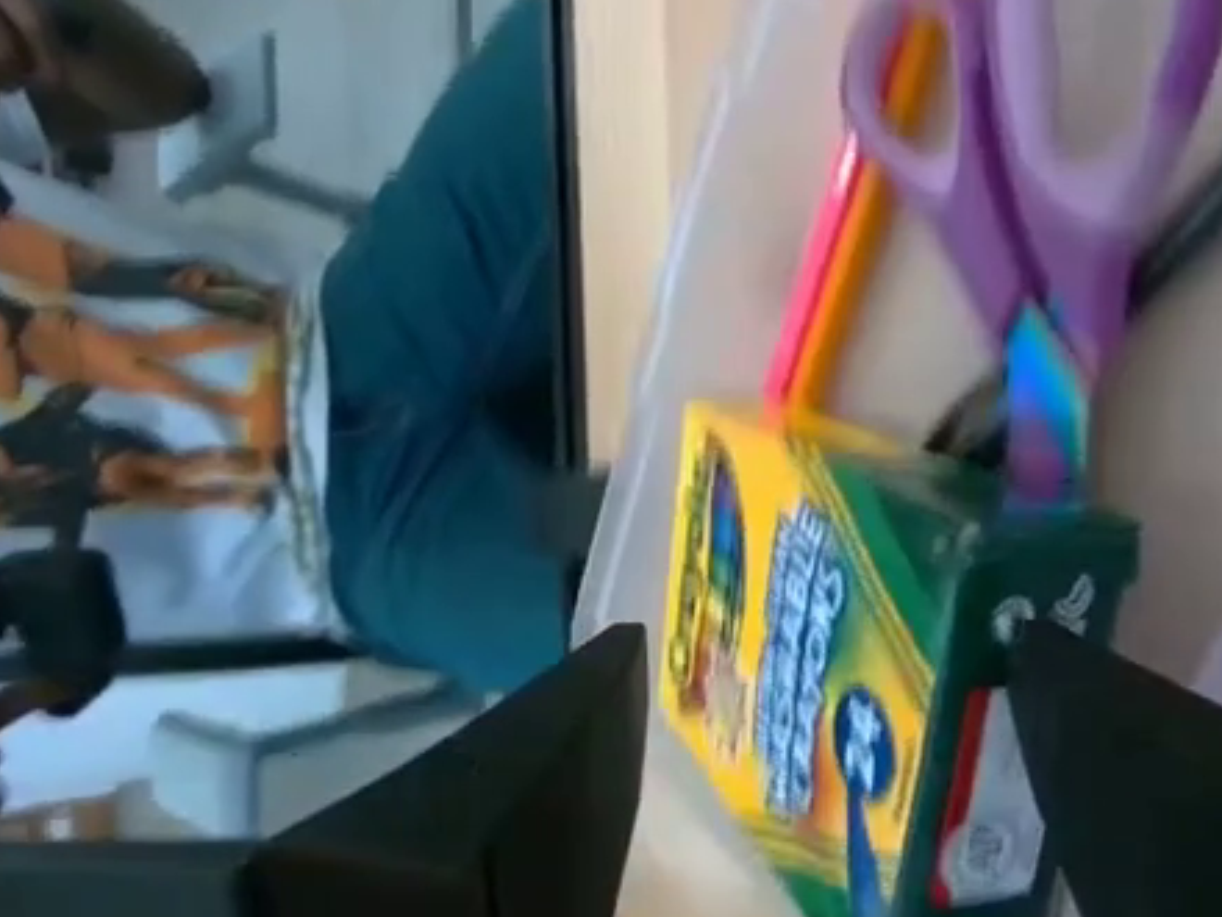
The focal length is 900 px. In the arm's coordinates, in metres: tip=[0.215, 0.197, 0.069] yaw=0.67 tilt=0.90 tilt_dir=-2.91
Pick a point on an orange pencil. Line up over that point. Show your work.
Orange pencil: at (854, 226)
Going straight down, the gripper lands at: (906, 639)
Error right in the picture ~ -0.055 m
Error up in the picture ~ 0.075 m
Picture right, in the arm's axes = (cos(yaw), sin(yaw)) = (cos(0.67), sin(0.67)) = (0.784, 0.621)
Picture up, in the arm's axes = (-sin(yaw), cos(yaw)) = (-0.621, 0.784)
Move = error right * picture right + error up * picture up = -0.055 * (0.784, 0.621) + 0.075 * (-0.621, 0.784) = (-0.090, 0.025) m
New position = tip + move = (0.215, 0.197) + (-0.090, 0.025) = (0.125, 0.222) m
Distance to move = sqrt((-0.090)**2 + 0.025**2) = 0.093 m
Lined up already (within 0.02 m)? 0.093 >= 0.02, so no
